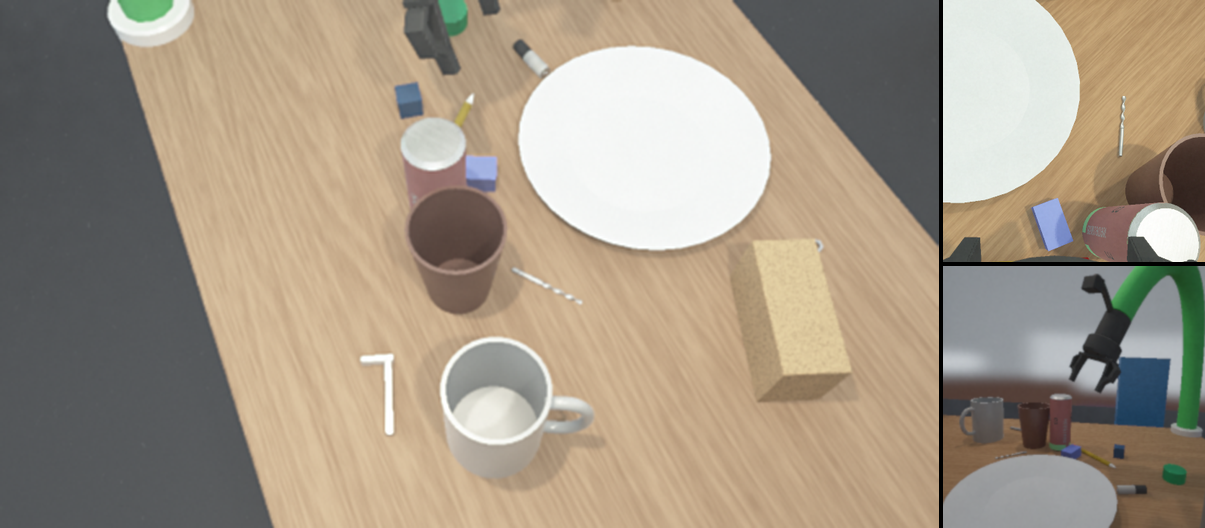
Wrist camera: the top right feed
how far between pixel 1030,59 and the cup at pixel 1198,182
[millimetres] about 220 millimetres
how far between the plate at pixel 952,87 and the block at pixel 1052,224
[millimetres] about 177 millimetres
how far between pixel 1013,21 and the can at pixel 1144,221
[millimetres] about 262 millimetres
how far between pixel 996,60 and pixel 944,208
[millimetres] about 167 millimetres
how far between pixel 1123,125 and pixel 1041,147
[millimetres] about 101 millimetres
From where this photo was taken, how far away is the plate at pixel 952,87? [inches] about 13.4 inches
